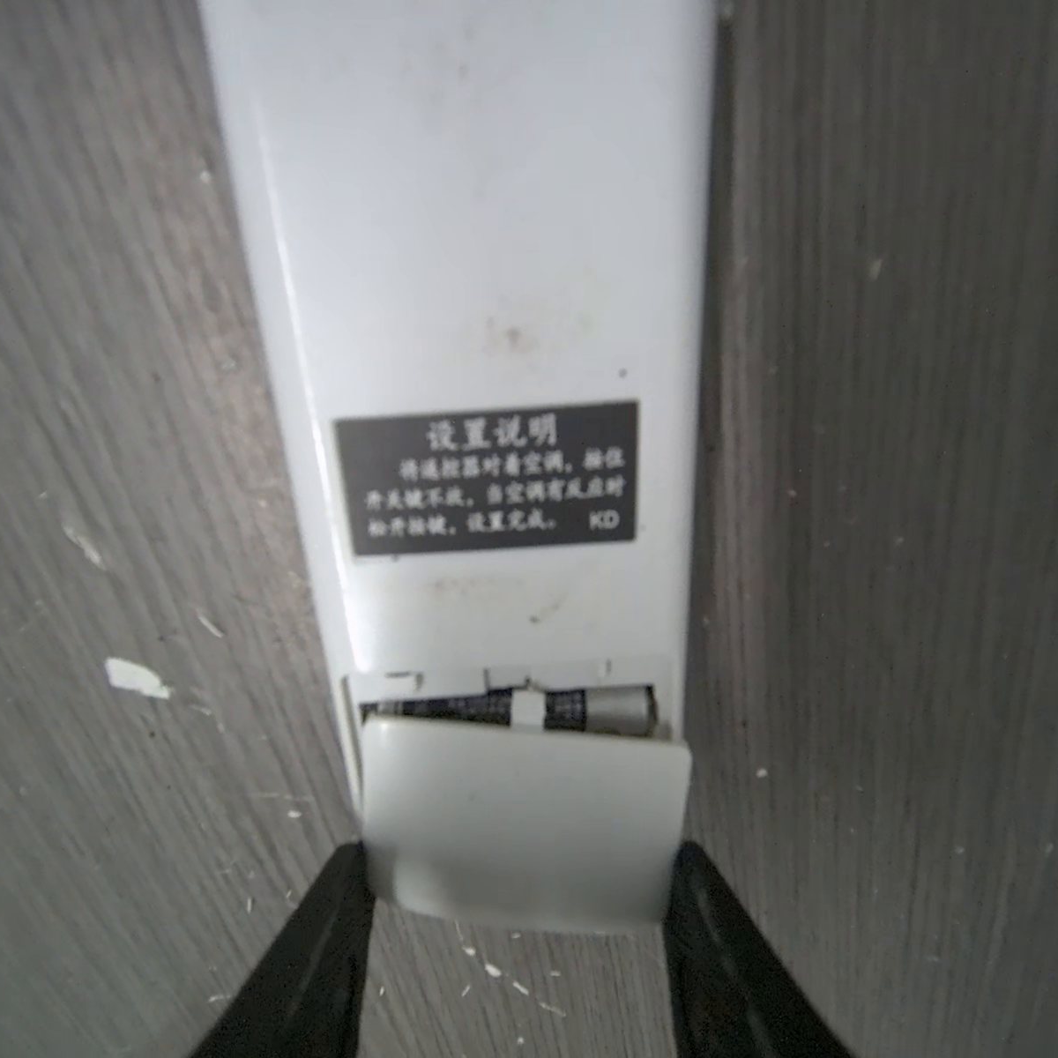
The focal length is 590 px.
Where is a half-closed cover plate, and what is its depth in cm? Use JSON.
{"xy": [525, 805], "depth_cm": 8.3}
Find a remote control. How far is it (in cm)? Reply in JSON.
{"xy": [469, 230], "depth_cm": 6.4}
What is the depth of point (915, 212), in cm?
8.0
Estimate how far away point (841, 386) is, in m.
0.09
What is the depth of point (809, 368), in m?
0.09
